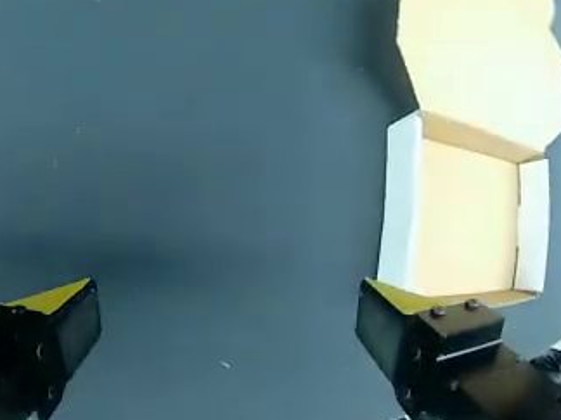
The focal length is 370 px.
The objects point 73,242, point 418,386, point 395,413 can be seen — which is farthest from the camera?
point 395,413

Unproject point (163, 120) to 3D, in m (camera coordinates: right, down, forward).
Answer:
(-0.079, -0.061, 0.234)

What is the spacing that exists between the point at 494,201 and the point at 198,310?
30.2 centimetres

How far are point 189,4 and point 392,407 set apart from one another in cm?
38.8

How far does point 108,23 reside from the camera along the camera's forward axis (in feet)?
0.719

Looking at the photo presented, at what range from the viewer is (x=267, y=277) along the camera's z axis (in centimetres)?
25.7

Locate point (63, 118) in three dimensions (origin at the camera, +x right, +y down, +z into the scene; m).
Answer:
(-0.147, -0.060, 0.211)

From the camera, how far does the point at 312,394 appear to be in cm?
26.9

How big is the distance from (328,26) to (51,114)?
0.229m

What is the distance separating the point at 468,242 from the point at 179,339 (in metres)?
0.269

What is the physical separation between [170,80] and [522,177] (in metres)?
0.371

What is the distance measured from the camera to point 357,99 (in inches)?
11.08

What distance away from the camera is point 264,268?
0.256 m

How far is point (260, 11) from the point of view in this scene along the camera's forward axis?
257mm

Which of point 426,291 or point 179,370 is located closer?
point 179,370

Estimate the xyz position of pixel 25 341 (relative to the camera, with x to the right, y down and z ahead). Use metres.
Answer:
(-0.056, 0.033, 0.064)

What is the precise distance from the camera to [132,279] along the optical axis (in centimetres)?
22.7

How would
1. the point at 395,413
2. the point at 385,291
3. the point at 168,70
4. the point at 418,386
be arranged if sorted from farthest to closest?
the point at 395,413
the point at 168,70
the point at 385,291
the point at 418,386

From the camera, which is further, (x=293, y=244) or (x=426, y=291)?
(x=426, y=291)

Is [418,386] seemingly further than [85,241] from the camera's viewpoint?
No

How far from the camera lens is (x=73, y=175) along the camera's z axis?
21.4cm

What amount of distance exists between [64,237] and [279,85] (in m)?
0.189

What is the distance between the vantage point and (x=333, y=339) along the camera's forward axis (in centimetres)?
27.4
